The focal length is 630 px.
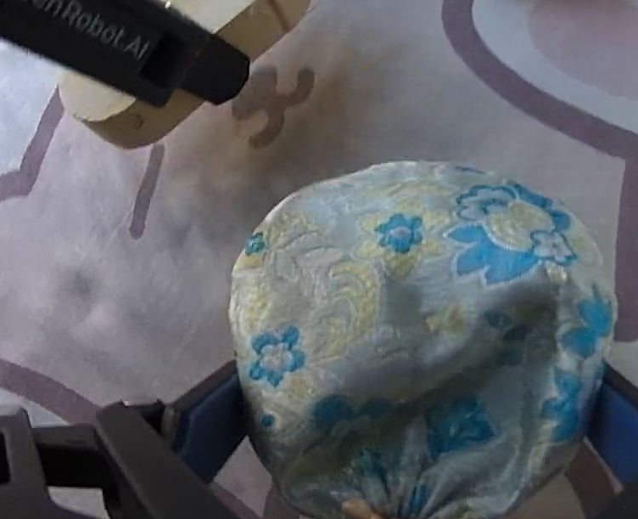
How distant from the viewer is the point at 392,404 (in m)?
0.100

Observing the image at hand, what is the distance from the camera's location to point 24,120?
0.867ft

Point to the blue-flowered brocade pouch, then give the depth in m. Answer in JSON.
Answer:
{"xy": [422, 315], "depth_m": 0.099}

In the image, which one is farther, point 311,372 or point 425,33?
point 425,33

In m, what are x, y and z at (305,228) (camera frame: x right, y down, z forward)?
(-0.002, -0.005, 0.110)

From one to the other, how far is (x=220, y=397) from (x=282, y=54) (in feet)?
0.520

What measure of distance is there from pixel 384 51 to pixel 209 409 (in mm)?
159

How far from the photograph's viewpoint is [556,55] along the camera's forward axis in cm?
20.3

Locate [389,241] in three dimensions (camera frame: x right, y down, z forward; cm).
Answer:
(1.2, -0.3, 10.4)

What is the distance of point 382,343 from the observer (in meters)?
0.099

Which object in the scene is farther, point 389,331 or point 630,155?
point 630,155

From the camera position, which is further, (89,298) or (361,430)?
(89,298)

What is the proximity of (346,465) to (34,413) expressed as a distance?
0.538 feet

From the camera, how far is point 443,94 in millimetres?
210

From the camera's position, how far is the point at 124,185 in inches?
9.24

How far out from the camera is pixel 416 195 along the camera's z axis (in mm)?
108

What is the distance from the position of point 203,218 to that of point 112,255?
1.54 inches

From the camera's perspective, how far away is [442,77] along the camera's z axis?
212 millimetres
